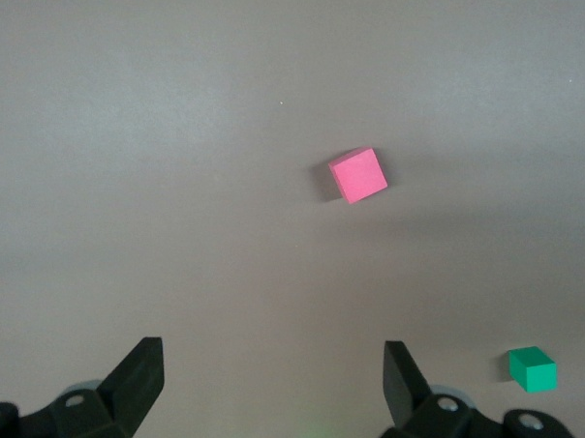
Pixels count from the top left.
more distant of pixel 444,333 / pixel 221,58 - Pixel 444,333
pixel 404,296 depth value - 622 mm
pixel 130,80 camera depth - 541 mm
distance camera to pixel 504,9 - 526 mm
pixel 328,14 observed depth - 525 mm
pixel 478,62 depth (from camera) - 541 mm
